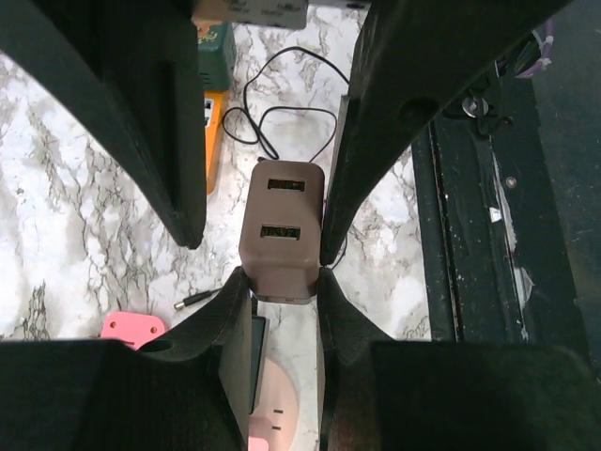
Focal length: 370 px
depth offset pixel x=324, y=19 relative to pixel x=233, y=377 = 368 mm
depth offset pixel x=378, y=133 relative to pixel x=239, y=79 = -347 mm
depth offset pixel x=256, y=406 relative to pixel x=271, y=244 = 186 mm
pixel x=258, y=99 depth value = 422 mm
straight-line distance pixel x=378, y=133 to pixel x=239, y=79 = 391 mm
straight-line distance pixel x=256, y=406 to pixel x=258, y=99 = 319 mm
